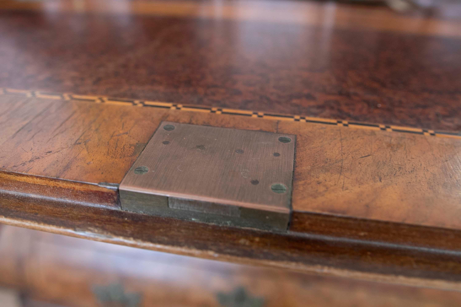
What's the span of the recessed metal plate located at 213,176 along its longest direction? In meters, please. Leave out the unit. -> 0.062
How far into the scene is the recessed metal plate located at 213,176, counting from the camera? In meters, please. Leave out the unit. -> 0.194
